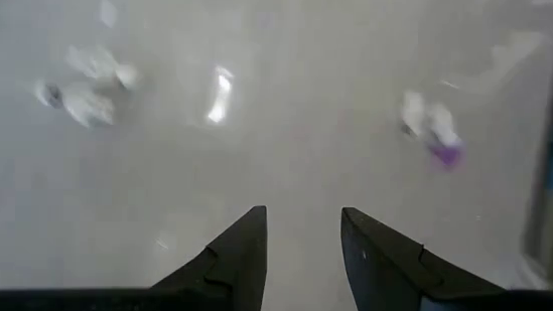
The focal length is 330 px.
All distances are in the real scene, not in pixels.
Point [78, 38] and point [319, 214] are 18.4cm apart.
Of point [416, 73] and point [17, 227], the more distant from the viewpoint is point [416, 73].
From where the picture was taken, point [353, 169] is about 24.1cm away.
Point [353, 169] lies at a distance from point [525, 265] of about 22.7cm.
From the viewpoint of this photo, point [525, 265] is 31.7cm away.
